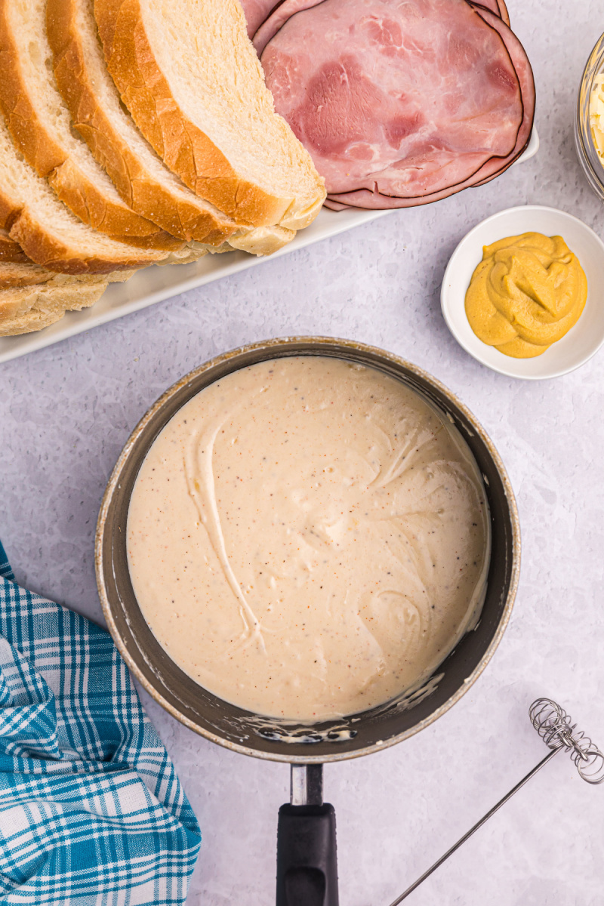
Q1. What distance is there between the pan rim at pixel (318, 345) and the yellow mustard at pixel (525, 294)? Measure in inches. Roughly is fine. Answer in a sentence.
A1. A string stretched from the pan rim at pixel (318, 345) to the yellow mustard at pixel (525, 294) would measure 4 in.

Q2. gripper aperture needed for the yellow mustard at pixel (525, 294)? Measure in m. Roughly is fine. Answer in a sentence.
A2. The span of the yellow mustard at pixel (525, 294) from edge to edge is 0.05 m.

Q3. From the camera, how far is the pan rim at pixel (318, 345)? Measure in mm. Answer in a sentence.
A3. From the viewpoint of this photo, the pan rim at pixel (318, 345) is 376 mm away.

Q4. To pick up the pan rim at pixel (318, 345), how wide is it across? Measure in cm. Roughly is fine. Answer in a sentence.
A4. The width of the pan rim at pixel (318, 345) is 17 cm.

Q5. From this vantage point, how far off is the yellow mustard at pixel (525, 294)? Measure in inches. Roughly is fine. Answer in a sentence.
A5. Along the camera's viewing axis, the yellow mustard at pixel (525, 294) is 16 in out.

